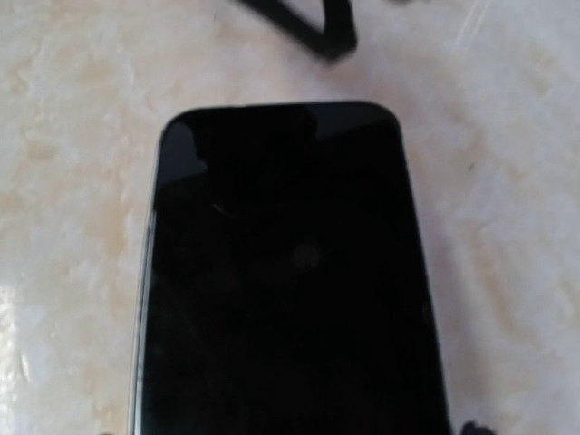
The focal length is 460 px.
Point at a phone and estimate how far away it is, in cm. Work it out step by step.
Location: (286, 322)
Edges: (143, 268), (424, 268)
Span in pixels = 424 − 143 = 281 px
Physical span ≈ 6.8 cm
Distance = focal length × physical span / span in pixels = 460 × 6.8 / 281 = 11.1 cm
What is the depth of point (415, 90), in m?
0.315
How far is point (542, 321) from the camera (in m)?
0.224
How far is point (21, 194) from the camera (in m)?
0.223
